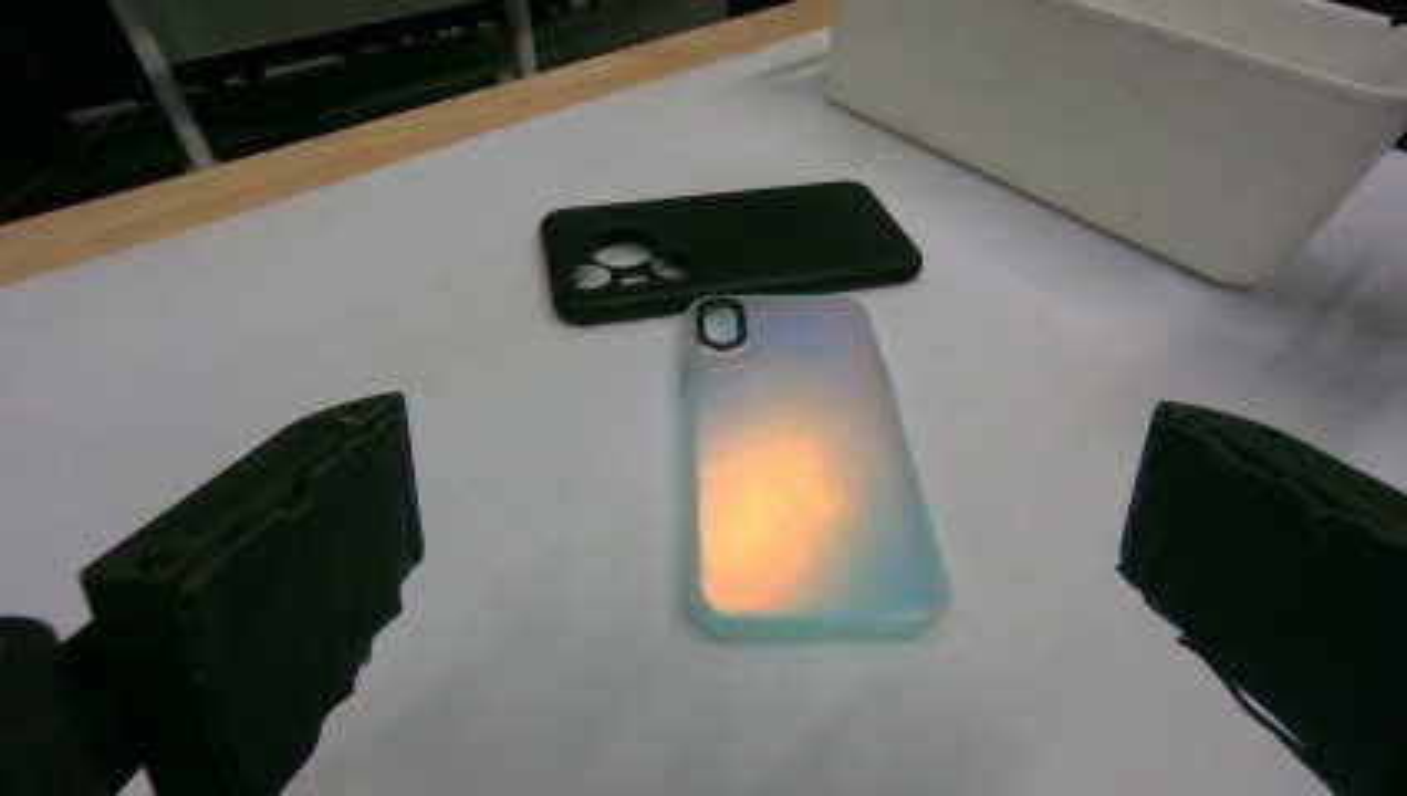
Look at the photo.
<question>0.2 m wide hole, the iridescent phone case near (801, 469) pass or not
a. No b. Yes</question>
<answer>b</answer>
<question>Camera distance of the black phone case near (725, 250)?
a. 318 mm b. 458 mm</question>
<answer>a</answer>
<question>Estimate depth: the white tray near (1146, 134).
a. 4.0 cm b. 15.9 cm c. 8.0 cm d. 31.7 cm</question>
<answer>d</answer>
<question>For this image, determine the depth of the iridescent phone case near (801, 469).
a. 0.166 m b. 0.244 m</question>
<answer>b</answer>
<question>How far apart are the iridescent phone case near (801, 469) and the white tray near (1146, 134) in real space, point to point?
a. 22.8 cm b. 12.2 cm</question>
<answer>a</answer>
